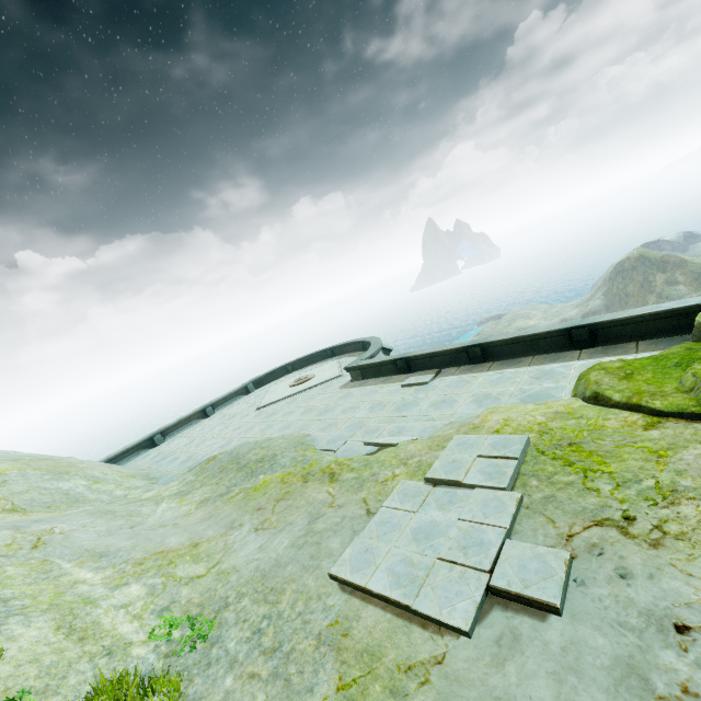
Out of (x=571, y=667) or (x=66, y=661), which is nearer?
(x=571, y=667)

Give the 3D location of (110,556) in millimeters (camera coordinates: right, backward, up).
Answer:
(-5292, -7715, -4545)

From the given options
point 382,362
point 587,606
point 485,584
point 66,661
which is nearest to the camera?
point 587,606

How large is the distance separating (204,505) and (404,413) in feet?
22.7

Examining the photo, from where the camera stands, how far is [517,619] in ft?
13.3

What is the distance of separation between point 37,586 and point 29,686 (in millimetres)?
2381

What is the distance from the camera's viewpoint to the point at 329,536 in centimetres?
668

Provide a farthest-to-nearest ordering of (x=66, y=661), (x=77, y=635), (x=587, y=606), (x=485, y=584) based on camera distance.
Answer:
1. (x=77, y=635)
2. (x=66, y=661)
3. (x=485, y=584)
4. (x=587, y=606)

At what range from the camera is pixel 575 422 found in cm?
712

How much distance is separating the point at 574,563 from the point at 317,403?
1415 cm

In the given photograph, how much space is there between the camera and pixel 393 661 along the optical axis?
13.5 ft

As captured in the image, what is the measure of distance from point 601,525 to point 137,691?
260 inches

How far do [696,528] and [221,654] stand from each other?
21.1ft

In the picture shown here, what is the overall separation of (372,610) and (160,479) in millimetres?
14316

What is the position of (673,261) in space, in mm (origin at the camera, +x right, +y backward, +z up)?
(35029, -38062, 9694)

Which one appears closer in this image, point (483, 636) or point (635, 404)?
point (483, 636)

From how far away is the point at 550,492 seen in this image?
18.5ft

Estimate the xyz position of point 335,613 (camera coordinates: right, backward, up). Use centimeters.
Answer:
(-21, -498, -374)

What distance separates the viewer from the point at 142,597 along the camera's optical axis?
635 centimetres

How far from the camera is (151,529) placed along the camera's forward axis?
9.07 m

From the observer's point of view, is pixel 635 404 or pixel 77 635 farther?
pixel 635 404

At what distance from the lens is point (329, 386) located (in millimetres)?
20312

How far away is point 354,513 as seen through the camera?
7.06m
